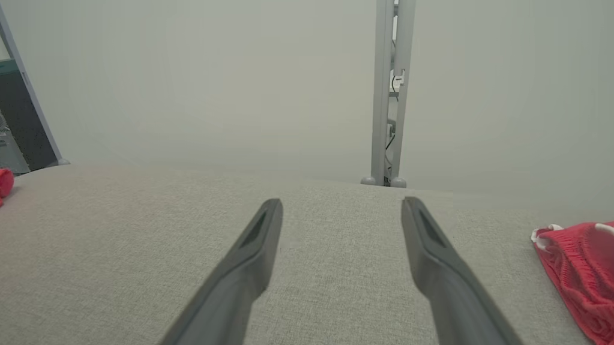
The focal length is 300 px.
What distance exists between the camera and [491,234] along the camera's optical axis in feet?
0.995

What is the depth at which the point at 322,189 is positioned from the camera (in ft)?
1.402

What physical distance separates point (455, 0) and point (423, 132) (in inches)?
10.31

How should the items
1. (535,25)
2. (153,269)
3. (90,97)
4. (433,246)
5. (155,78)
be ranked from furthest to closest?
1. (90,97)
2. (155,78)
3. (535,25)
4. (153,269)
5. (433,246)

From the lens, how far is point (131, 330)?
0.228m

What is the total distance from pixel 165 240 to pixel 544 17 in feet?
2.323

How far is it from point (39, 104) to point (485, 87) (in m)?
1.155

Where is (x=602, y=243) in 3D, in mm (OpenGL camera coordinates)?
(238, -57, -209)

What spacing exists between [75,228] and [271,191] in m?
0.226

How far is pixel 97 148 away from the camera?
90.2 cm

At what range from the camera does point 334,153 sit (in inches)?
28.47

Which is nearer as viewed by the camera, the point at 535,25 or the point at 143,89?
the point at 535,25

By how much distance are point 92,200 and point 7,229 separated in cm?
9.1

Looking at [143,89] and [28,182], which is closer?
[28,182]

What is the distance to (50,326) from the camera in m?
0.237

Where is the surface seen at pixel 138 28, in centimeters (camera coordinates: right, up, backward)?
(-38.6, 33.2, -72.2)

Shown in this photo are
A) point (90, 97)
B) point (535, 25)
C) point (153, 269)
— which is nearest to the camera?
point (153, 269)

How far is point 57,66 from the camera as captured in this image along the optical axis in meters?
0.820

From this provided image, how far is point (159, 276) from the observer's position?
27.4 cm

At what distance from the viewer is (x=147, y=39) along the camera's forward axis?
2.389ft

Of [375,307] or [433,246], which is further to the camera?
[375,307]

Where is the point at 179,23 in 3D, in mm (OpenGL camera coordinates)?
(-282, 331, -693)

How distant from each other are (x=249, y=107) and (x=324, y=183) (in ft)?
1.197
